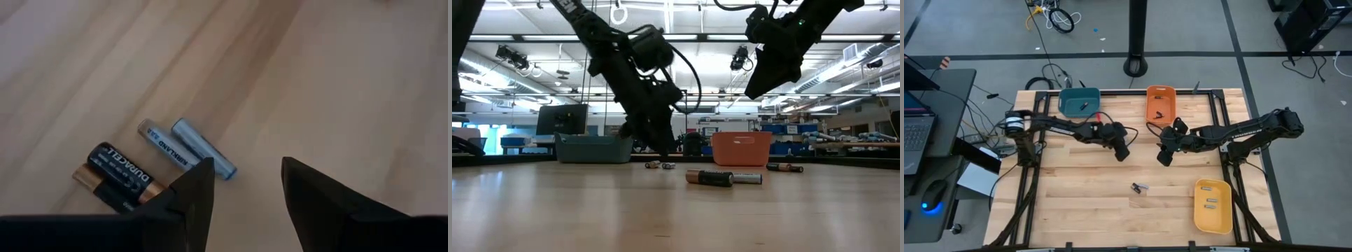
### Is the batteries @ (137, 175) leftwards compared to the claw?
Yes.

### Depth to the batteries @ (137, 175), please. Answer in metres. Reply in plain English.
Approximately 0.114 m.

